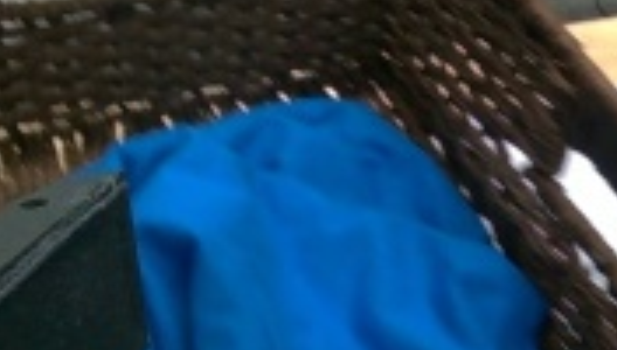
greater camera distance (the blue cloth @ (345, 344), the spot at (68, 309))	blue cloth @ (345, 344)
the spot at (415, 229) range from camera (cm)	29.4
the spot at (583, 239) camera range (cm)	25.2
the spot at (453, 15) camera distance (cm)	31.3
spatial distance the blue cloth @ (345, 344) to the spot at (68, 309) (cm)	20.2
